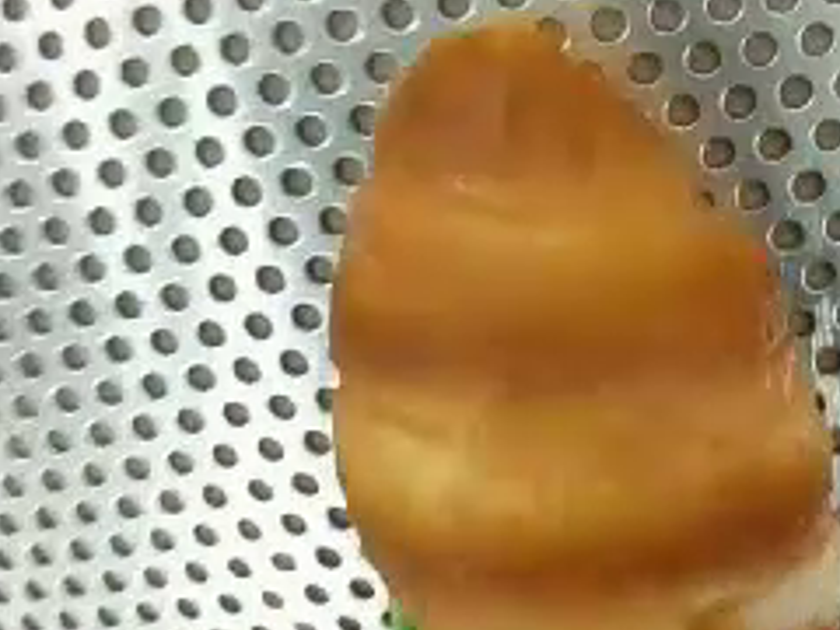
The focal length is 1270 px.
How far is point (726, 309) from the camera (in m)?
0.122
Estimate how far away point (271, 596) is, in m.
0.212
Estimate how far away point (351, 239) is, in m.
0.127
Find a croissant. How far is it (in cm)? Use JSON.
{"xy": [579, 428], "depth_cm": 11.6}
